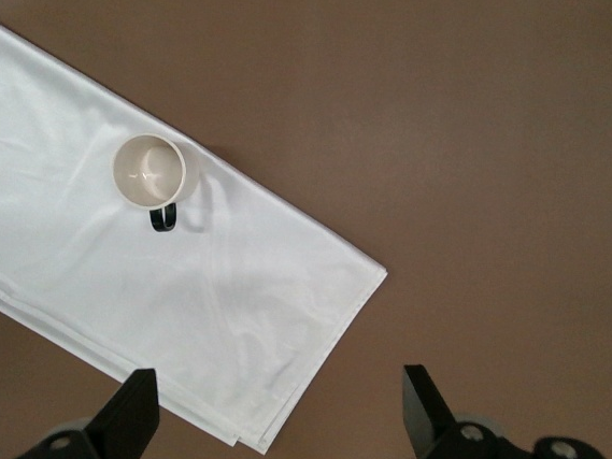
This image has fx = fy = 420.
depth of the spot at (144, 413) 0.139 metres.
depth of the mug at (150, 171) 0.597 metres.
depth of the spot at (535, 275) 0.608 metres.
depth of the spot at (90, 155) 0.595 metres.
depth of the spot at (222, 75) 0.584 metres.
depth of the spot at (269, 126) 0.591 metres.
